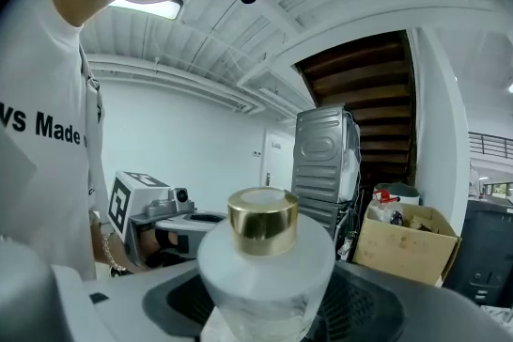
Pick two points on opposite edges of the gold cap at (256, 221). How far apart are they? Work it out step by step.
Real size: about 2.7 cm
Opposite edges: (228, 221), (297, 221)
Size in the image = 297 - 228 = 69 px
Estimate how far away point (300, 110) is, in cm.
242.8
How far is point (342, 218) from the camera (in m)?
1.129
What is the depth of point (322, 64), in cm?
124.7
